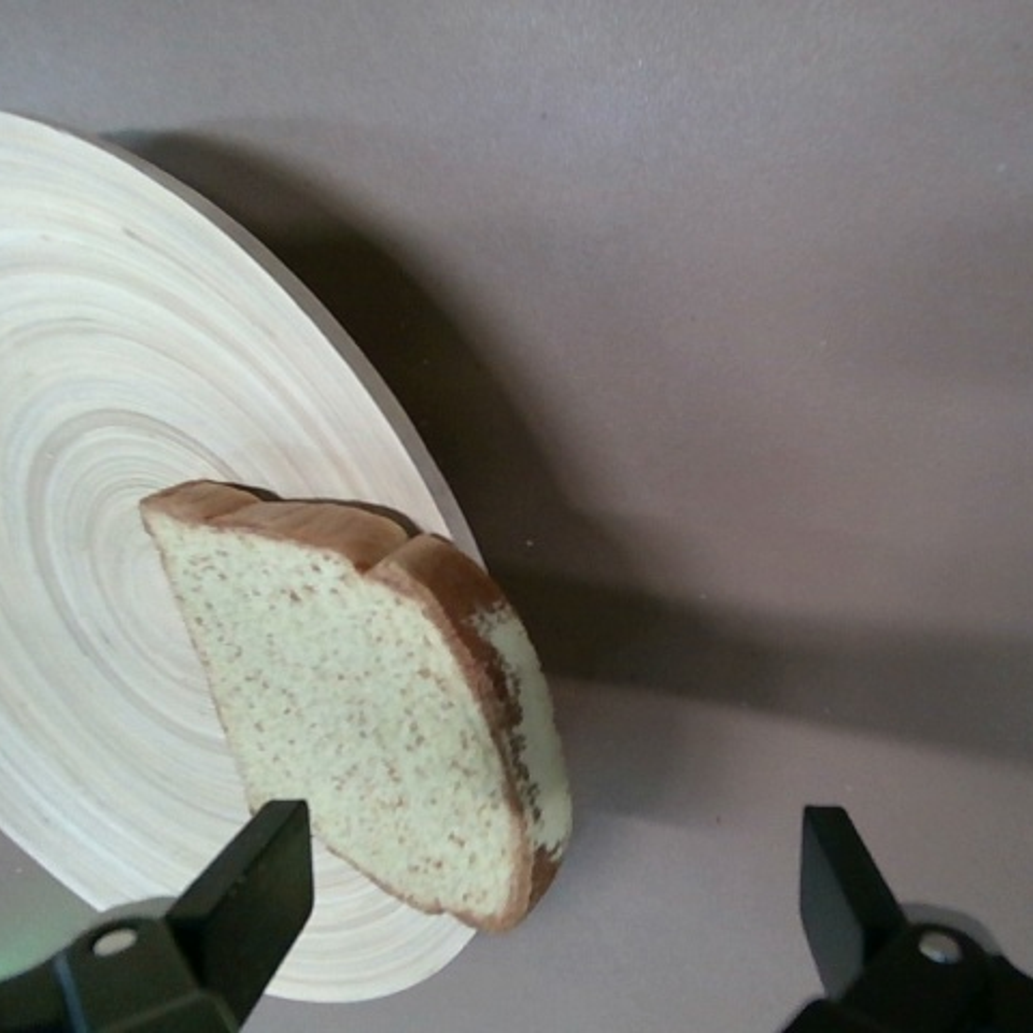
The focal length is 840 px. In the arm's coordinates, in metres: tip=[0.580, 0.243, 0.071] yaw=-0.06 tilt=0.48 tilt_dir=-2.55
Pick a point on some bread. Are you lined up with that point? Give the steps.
Bread: pixel (377, 678)
Spot straight below the gripper: (679, 643)
Offset right in the picture ≈ -0.058 m
Offset up in the picture ≈ 0.007 m (measured parallel to the ground, though from here the point appears below the landing spot)
Picture right, in the arm's axes = (cos(yaw), sin(yaw)) = (cos(-0.06), sin(-0.06)) = (0.998, -0.060)
Picture up, in the arm's axes = (-sin(yaw), cos(yaw)) = (0.060, 0.998)
Move = offset right · picture right + offset up · picture up = -0.058 · (0.998, -0.060) + 0.007 · (0.060, 0.998) = (-0.057, 0.010) m
Target = tip + move = (0.580, 0.243) + (-0.057, 0.010) = (0.523, 0.253) m
Distance to move = √((-0.057)² + 0.010²) = 0.058 m
Lined up (within 0.02 m)? 0.058 ≥ 0.02, so no
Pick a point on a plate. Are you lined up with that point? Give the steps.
Plate: pixel (123, 349)
Spot straight below the gripper: (679, 643)
Offset right in the picture ≈ -0.166 m
Offset up in the picture ≈ 0.072 m
Picture right, in the arm's axes = (cos(yaw), sin(yaw)) = (cos(-0.06), sin(-0.06)) = (0.998, -0.060)
Picture up, in the arm's axes = (-sin(yaw), cos(yaw)) = (0.060, 0.998)
Move = offset right · picture right + offset up · picture up = -0.166 · (0.998, -0.060) + 0.072 · (0.060, 0.998) = (-0.161, 0.082) m
Target = tip + move = (0.580, 0.243) + (-0.161, 0.082) = (0.419, 0.325) m
Distance to move = √((-0.161)² + 0.082²) = 0.181 m
Lined up (within 0.02 m)? 0.181 ≥ 0.02, so no
